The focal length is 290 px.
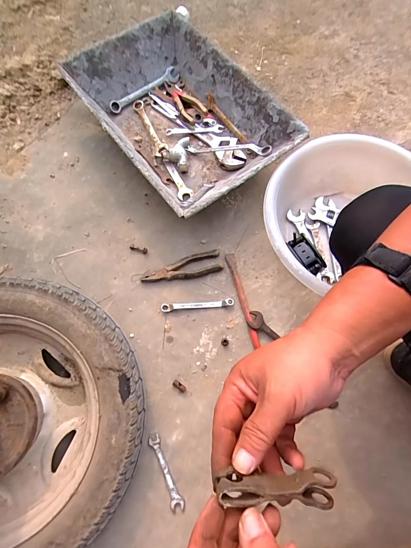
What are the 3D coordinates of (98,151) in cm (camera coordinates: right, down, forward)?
(-25.2, -28.9, 69.2)

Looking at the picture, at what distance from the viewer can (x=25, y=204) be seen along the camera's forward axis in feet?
2.099

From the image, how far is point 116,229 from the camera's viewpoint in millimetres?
631

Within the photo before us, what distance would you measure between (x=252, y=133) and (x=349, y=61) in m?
0.379

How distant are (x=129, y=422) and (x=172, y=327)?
0.180 meters

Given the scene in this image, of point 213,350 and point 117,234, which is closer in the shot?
point 213,350

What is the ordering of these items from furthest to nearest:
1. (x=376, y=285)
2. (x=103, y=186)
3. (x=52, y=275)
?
(x=103, y=186) → (x=52, y=275) → (x=376, y=285)

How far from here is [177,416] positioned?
523 mm

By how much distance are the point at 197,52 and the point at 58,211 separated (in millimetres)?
494

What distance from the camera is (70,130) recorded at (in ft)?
2.329

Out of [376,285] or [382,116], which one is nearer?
[376,285]

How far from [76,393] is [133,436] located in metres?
0.123

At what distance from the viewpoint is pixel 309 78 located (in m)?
0.765

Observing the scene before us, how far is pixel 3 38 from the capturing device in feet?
2.620

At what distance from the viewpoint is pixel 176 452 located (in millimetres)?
504

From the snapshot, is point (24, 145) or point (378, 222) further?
point (24, 145)

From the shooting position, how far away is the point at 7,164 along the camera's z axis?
67.6cm

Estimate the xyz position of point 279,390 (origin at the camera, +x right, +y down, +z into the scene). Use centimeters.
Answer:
(5.5, 8.7, 21.9)

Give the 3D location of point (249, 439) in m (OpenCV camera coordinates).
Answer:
(0.033, 0.125, 0.221)

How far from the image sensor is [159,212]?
646mm

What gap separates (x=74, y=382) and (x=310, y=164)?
0.610 meters

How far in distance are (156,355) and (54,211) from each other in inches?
15.04

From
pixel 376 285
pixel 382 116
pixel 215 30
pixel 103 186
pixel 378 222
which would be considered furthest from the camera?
pixel 215 30
